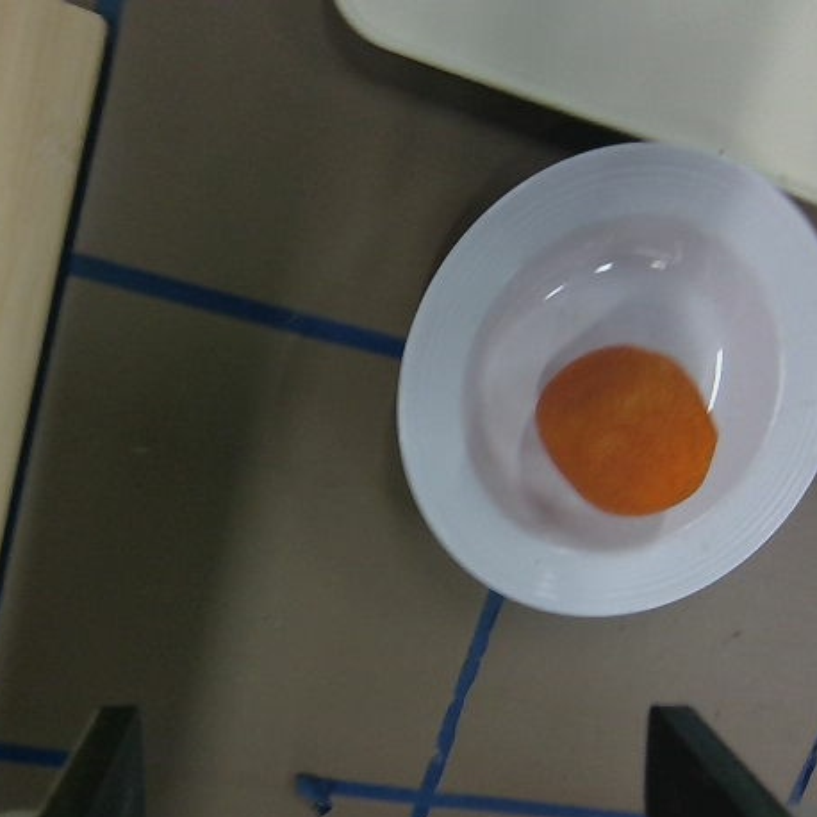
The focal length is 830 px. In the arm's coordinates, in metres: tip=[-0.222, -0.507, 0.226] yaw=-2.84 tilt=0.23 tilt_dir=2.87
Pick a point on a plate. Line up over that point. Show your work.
Plate: at (660, 248)
Spot straight below the gripper: (255, 445)
Gap right in the picture ~ 0.185 m
Gap up in the picture ~ 0.082 m
Picture right, in the arm's axes = (cos(yaw), sin(yaw)) = (cos(-2.84), sin(-2.84)) = (-0.955, -0.297)
Picture up, in the arm's axes = (-sin(yaw), cos(yaw)) = (0.297, -0.955)
Move = gap right * picture right + gap up * picture up = 0.185 * (-0.955, -0.297) + 0.082 * (0.297, -0.955) = (-0.152, -0.133) m
Goal = tip + move = (-0.222, -0.507) + (-0.152, -0.133) = (-0.374, -0.640) m
Distance to move = sqrt((-0.152)**2 + (-0.133)**2) = 0.202 m
Lined up to begin with (within 0.02 m)? 0.202 >= 0.02, so no
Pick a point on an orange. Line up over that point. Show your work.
Orange: at (625, 423)
Spot straight below the gripper: (255, 445)
Gap right in the picture ~ 0.146 m
Gap up in the picture ~ 0.013 m
Picture right, in the arm's axes = (cos(yaw), sin(yaw)) = (cos(-2.84), sin(-2.84)) = (-0.955, -0.297)
Picture up, in the arm's axes = (-sin(yaw), cos(yaw)) = (0.297, -0.955)
Move = gap right * picture right + gap up * picture up = 0.146 * (-0.955, -0.297) + 0.013 * (0.297, -0.955) = (-0.136, -0.056) m
Goal = tip + move = (-0.222, -0.507) + (-0.136, -0.056) = (-0.358, -0.563) m
Distance to move = sqrt((-0.136)**2 + (-0.056)**2) = 0.147 m
Lined up to begin with (within 0.02 m)? 0.147 >= 0.02, so no
